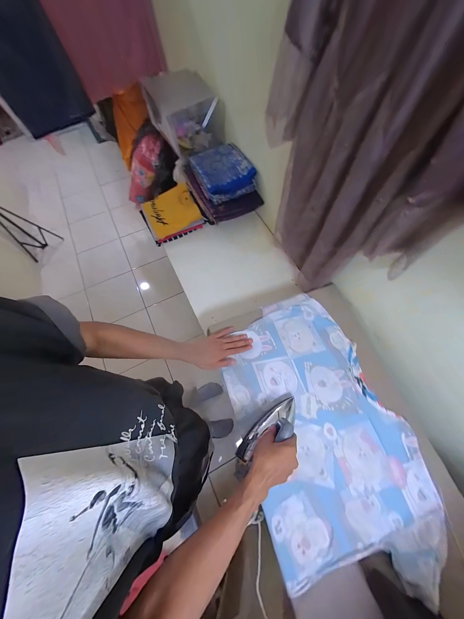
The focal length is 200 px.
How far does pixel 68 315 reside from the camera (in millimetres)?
301

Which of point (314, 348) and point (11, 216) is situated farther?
point (11, 216)

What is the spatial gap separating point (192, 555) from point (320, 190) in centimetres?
79.4

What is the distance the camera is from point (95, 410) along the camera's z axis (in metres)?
0.26

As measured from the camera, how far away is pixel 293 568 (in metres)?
0.45

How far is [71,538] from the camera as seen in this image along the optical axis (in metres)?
0.18

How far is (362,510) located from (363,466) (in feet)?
0.29

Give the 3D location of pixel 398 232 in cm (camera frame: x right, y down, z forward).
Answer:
(33.5, -15.6, 40.2)

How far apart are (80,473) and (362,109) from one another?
2.263 feet

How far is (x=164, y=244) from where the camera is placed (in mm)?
976

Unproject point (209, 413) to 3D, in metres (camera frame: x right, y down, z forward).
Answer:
(-0.149, 0.692, 1.322)

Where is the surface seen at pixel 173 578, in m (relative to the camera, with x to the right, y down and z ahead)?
(-0.080, 0.370, 0.275)

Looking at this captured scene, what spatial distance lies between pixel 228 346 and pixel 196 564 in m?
0.41

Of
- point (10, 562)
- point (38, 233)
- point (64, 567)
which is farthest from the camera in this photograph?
point (38, 233)

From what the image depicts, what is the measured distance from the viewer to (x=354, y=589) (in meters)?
0.46

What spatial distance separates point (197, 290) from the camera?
0.93m

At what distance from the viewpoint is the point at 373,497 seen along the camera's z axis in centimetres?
49.3

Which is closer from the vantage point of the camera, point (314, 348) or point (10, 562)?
point (10, 562)

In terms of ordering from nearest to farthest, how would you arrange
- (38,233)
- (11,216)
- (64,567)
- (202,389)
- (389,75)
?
(64,567) < (389,75) < (202,389) < (11,216) < (38,233)

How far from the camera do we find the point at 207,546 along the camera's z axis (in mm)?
303

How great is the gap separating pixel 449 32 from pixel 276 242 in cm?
64.8

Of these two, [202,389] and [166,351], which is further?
[202,389]

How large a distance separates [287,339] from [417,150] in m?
0.49
